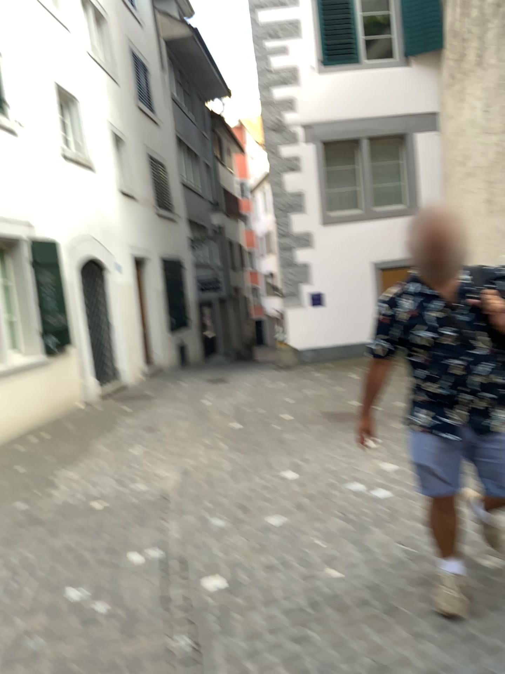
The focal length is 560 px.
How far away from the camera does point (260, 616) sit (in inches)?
98.7

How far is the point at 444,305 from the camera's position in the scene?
2264 millimetres

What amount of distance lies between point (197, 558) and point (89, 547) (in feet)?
2.60

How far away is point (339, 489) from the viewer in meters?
3.85

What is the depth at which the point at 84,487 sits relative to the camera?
4828mm

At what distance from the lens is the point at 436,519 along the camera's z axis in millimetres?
3023

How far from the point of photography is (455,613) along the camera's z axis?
2262 millimetres

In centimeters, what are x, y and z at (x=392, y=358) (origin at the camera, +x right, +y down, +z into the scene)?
(61, 12, 241)

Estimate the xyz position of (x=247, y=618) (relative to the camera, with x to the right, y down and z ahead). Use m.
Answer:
(-0.02, 1.29, 2.51)

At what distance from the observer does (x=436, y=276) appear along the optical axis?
7.53 feet

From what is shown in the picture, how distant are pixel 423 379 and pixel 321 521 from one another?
4.83 ft

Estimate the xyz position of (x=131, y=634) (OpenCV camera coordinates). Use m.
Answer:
(-0.54, 1.36, 2.50)

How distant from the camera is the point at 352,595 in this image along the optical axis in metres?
2.54

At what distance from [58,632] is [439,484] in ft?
6.06

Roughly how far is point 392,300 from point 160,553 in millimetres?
2099

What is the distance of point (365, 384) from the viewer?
2.51 m
